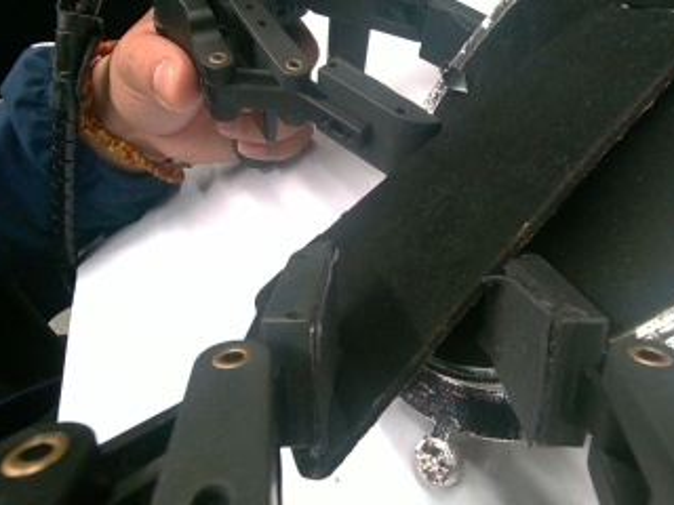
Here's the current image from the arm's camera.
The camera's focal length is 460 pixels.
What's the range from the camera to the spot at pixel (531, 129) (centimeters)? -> about 10.1 cm
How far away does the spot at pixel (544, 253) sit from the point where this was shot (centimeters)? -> about 9.6 cm
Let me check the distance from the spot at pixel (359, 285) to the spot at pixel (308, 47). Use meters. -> about 0.131 m
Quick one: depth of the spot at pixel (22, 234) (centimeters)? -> about 29.5 cm
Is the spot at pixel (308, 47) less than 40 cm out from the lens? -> yes
